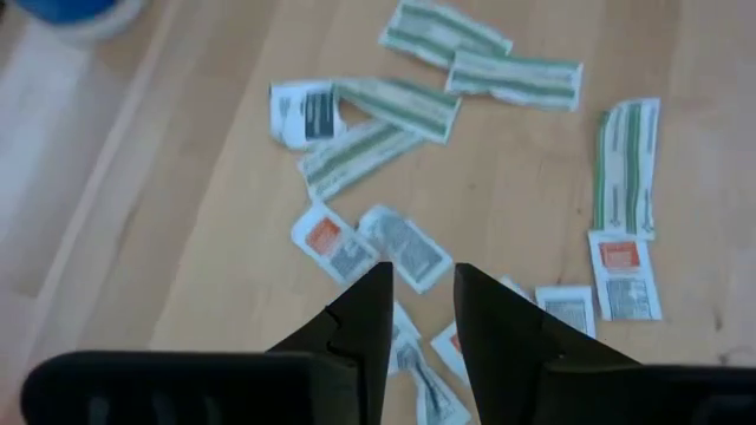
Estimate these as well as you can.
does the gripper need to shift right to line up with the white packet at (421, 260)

Yes.

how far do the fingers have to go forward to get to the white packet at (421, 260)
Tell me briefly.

5 inches more.

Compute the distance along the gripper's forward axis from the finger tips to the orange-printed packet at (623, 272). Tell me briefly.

About 4 inches.

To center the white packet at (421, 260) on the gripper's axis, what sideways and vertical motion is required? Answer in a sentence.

It's 1 inch right and 2 inches down.

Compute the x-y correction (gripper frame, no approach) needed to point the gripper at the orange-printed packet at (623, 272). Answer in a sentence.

It's 5 inches right and 2 inches down.

